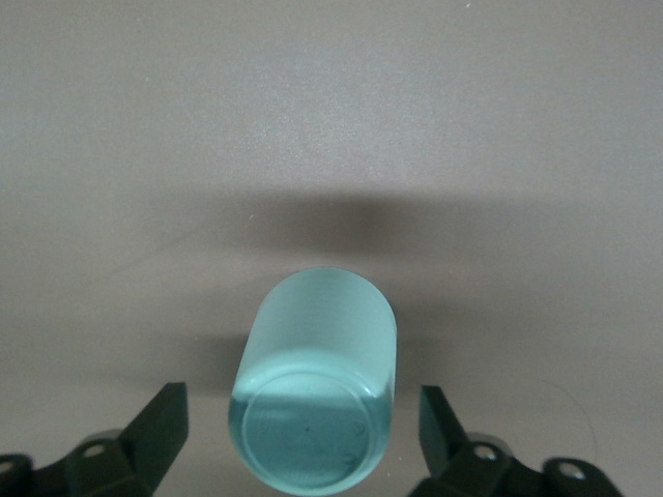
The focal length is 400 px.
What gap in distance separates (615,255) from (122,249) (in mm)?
255

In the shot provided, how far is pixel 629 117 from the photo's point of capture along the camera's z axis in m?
0.19

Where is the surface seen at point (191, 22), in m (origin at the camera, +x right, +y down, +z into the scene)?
(-0.068, -0.109, 0.189)

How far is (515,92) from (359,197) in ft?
0.29

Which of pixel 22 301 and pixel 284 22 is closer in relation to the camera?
pixel 284 22

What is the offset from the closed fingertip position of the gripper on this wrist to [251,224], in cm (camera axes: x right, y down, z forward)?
(-3.2, -7.3, 4.2)

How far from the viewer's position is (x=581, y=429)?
220 mm

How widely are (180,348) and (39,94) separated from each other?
0.15 metres

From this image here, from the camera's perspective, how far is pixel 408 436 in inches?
8.88

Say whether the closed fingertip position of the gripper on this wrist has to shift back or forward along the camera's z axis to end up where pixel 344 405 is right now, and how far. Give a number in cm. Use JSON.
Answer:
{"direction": "back", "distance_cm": 3.0}

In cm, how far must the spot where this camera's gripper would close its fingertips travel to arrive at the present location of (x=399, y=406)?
8.0

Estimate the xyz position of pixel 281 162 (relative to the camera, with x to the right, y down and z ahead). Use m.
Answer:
(-0.026, -0.044, 0.200)

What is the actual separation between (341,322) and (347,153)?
0.09m

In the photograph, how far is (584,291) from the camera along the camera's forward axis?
206mm

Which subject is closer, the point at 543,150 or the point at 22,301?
the point at 543,150

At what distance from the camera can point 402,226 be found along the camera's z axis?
20.3 centimetres

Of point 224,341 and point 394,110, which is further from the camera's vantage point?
point 224,341

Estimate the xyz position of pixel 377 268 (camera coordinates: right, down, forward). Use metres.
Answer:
(0.022, 0.010, 0.208)

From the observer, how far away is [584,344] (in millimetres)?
211

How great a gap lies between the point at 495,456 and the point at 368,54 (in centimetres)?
17.1

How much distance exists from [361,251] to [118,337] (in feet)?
0.47

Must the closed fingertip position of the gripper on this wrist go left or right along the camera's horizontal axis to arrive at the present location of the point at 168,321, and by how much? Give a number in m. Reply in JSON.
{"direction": "left", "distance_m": 0.080}

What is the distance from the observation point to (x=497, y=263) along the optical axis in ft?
0.67

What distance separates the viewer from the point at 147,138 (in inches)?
7.88

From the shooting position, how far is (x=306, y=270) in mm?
208
